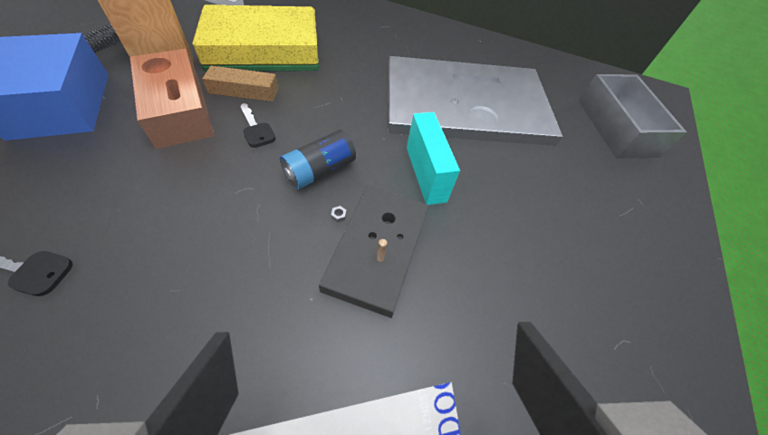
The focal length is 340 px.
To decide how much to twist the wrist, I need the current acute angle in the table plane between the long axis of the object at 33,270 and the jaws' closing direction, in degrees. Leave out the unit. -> 15
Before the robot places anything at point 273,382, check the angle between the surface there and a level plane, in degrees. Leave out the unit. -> 0
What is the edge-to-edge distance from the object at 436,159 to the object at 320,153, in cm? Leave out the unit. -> 4.5
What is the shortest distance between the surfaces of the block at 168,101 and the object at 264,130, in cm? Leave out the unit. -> 2.2
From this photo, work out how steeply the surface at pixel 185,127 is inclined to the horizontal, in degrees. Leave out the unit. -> 90
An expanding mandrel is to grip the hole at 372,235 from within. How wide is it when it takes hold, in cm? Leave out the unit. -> 0.6
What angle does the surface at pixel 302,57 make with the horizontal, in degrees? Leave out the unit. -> 90
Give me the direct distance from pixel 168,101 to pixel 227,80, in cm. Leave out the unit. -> 5.7
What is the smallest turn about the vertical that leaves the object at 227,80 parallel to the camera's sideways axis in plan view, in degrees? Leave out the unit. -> 5
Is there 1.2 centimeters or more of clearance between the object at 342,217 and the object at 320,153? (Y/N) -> Y.
